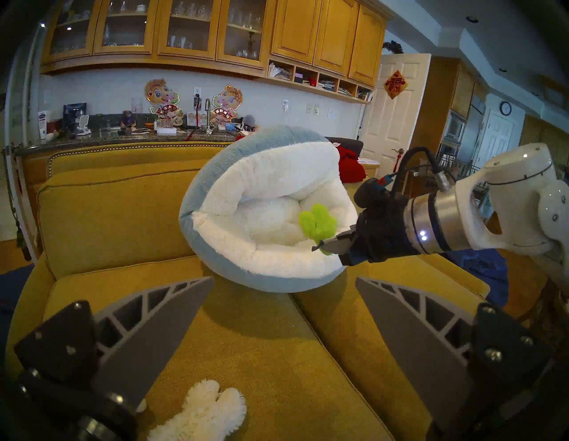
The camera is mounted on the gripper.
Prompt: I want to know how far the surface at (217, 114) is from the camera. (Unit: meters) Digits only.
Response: 1.895

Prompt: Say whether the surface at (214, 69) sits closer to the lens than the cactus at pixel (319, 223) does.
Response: No.

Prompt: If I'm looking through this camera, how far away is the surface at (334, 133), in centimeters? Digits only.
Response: 266.5

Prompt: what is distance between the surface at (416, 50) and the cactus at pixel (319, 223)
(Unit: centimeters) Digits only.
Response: 365.6

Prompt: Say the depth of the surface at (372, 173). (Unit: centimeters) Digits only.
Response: 245.3

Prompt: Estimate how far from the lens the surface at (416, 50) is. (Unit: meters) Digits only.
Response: 2.515

